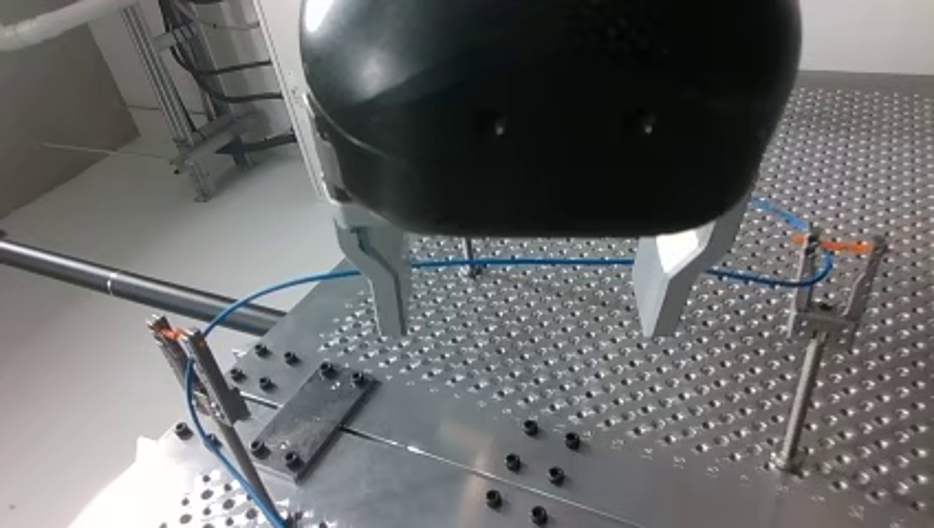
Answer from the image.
est. length of the small metal plate at (300, 432)	9.6 centimeters
range to the small metal plate at (300, 432)	47.9 centimeters
true distance the small metal plate at (300, 432) to the dark rod at (179, 300)	28.7 centimeters
estimated depth of the dark rod at (179, 300)	68.7 centimeters
